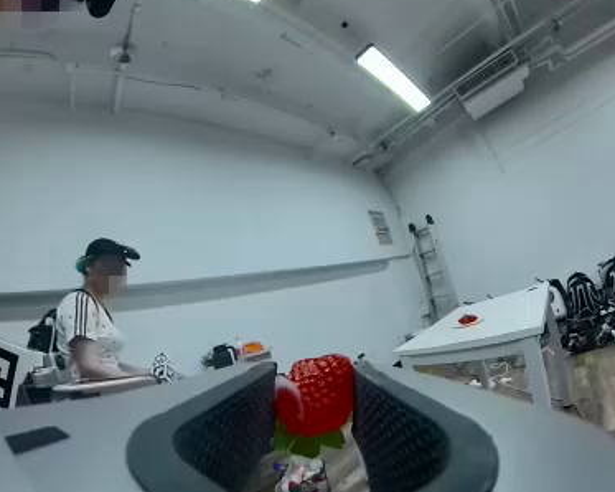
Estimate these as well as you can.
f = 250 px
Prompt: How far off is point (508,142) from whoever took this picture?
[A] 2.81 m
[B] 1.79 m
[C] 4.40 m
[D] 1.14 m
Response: A

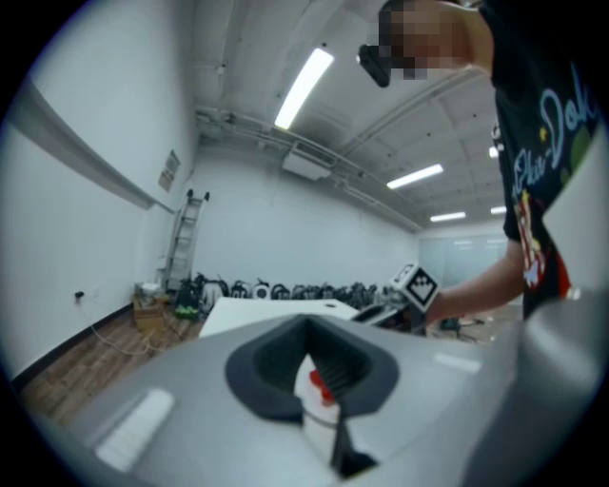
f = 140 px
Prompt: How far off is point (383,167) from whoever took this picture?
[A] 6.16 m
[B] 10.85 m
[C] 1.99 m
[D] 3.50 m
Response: D

